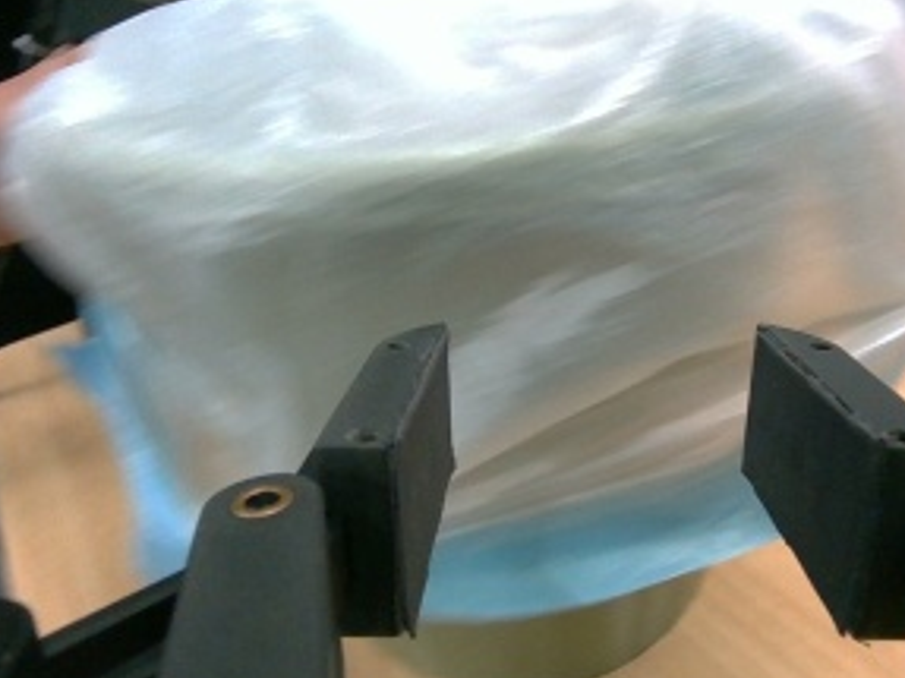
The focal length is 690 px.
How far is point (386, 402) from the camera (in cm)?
8.0
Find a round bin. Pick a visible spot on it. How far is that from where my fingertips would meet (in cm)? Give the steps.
Where the fingertips would meet: at (595, 379), depth ≈ 11.2 cm
Round bin: at (559, 651), depth ≈ 22.3 cm
Forward = object depth - fingertip depth = 22.3 - 11.2 = 11.1 cm
Right of the fingertips ≈ -0.3 cm
Down from the fingertips ≈ 9.5 cm
Straight-line distance = √(forward² + right² + down²) = √(11.1² + (-0.3)² + 9.5²) = 14.6 cm
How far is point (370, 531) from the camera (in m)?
0.073
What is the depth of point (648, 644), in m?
0.244
